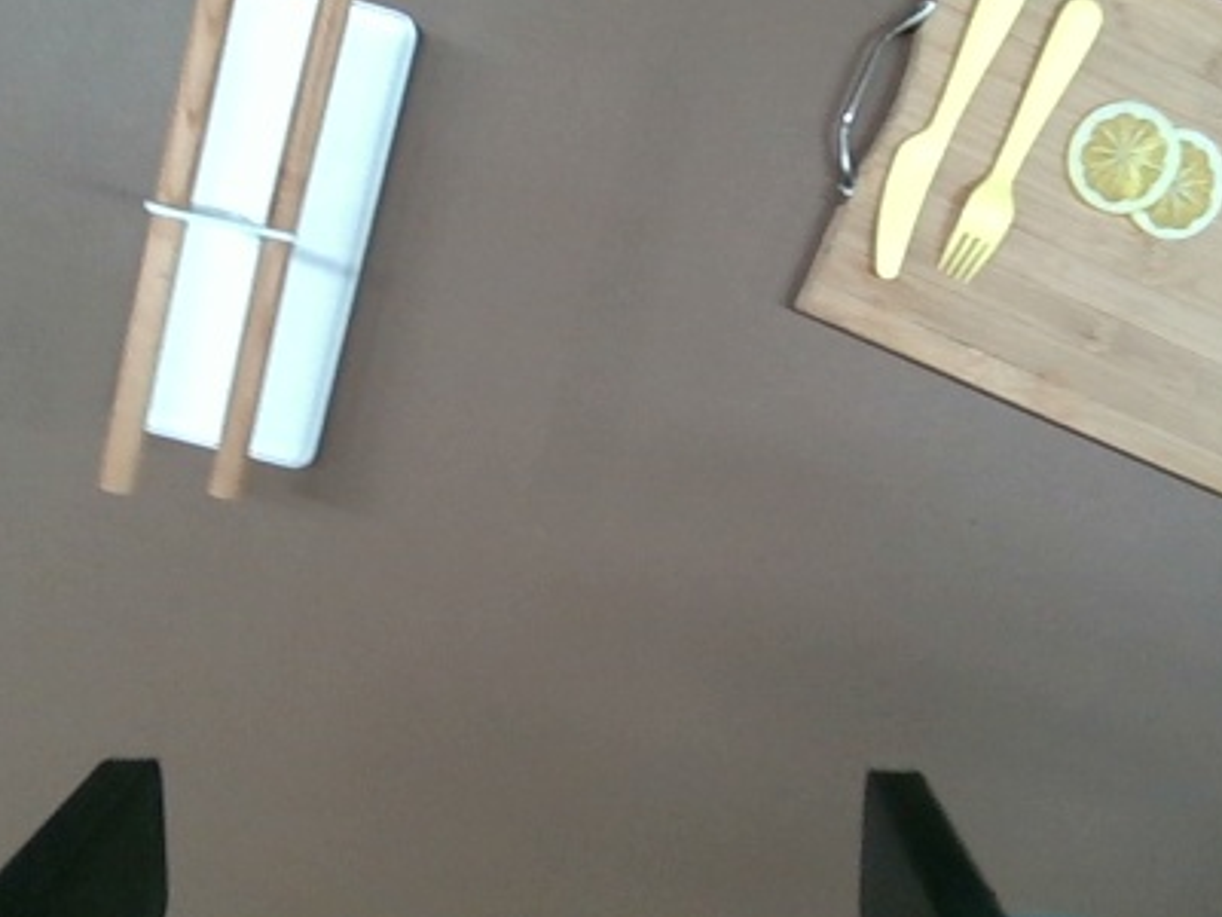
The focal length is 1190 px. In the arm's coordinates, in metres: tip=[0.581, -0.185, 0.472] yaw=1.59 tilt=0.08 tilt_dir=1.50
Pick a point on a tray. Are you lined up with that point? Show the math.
Tray: pixel (291, 243)
Going straight down, the gripper lands at: (497, 422)
Gap right in the picture ≈ -0.088 m
Gap up in the picture ≈ 0.095 m
Picture right, in the arm's axes = (cos(yaw), sin(yaw)) = (cos(1.59), sin(1.59)) = (-0.019, 1.000)
Picture up, in the arm's axes = (-sin(yaw), cos(yaw)) = (-1.000, -0.019)
Move = gap right × picture right + gap up × picture up = -0.088 × (-0.019, 1.000) + 0.095 × (-1.000, -0.019) = (-0.093, -0.090) m
New position = tip + move = (0.581, -0.185) + (-0.093, -0.090) = (0.488, -0.275) m
Distance to move = √((-0.093)² + (-0.090)²) = 0.129 m
Lined up (within 0.02 m)? 0.129 ≥ 0.02, so no
